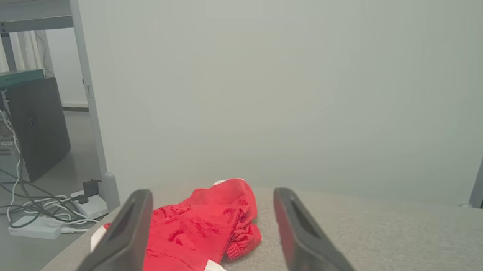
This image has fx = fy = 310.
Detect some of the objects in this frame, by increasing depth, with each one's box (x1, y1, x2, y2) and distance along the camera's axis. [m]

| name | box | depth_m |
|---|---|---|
| white power strip | [9, 215, 64, 239] | 1.115 |
| white power strip | [71, 190, 108, 220] | 1.244 |

